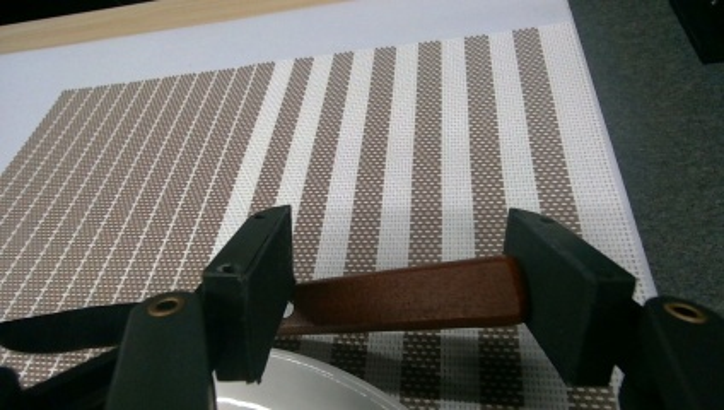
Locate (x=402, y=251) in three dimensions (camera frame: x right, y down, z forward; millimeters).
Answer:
(15, 16, 132)

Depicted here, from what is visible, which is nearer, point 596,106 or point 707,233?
point 596,106

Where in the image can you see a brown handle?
(402,296)

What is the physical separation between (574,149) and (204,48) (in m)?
0.21

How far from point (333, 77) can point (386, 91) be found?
0.03 m

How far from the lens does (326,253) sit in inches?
5.43

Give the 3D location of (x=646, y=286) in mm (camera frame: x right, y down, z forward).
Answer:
(86, 24, 110)

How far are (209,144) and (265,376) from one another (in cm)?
12.2

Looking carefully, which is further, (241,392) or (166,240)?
(166,240)

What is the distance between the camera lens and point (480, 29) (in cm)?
18.5

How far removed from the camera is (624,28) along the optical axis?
1.12 metres

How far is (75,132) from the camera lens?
21.3 cm

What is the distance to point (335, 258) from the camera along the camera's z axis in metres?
0.14

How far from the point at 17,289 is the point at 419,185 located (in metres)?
0.18

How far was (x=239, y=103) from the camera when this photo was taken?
7.68 inches

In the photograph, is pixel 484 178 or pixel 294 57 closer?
pixel 484 178

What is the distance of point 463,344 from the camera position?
0.11 metres

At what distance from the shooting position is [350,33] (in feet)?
0.68
